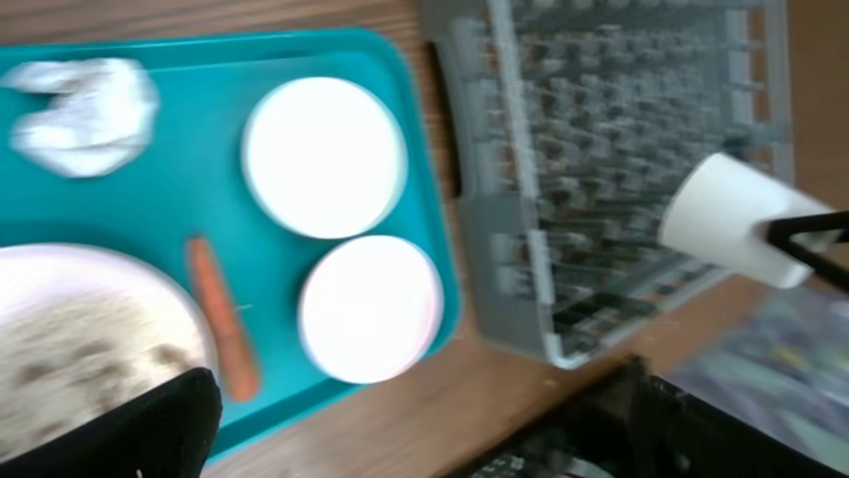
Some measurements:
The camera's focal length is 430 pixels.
1. Is the large round white plate located at (323, 148) to the left of the robot's fingers?
Yes.
2. right or left: gripper position relative to the small orange carrot in the photo?
Right.
3. in the image, relative to the large round white plate located at (323, 148), is the teal rectangular plastic tray located at (175, 194) left or right?
Left.
